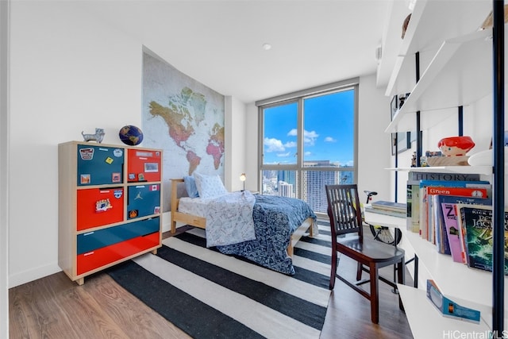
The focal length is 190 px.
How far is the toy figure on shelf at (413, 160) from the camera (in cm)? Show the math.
Edge pixels: (414, 151), (413, 167)
Actual span ≈ 13.6 cm
Span in the image = √((414 - 413)² + (167 - 151)²) = 16 px
Distance = focal length · actual span / span in the image = 190 · 13.6 / 16 = 161.5 cm
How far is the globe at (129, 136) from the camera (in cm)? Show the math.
Edge pixels: (118, 135), (143, 135)
Actual span ≈ 29.8 cm
Span in the image = 143 - 118 = 25 px
Distance = focal length · actual span / span in the image = 190 · 29.8 / 25 = 226.5 cm
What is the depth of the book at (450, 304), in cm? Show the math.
Edge pixels: (426, 287), (479, 322)
Actual span ≈ 29.8 cm
Span in the image = √((479 - 426)² + (322 - 287)²) = 64 px
Distance = focal length · actual span / span in the image = 190 · 29.8 / 64 = 88.5 cm
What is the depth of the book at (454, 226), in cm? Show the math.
Edge pixels: (462, 196), (462, 262)
Actual span ≈ 27.5 cm
Span in the image = 262 - 196 = 66 px
Distance = focal length · actual span / span in the image = 190 · 27.5 / 66 = 79.2 cm
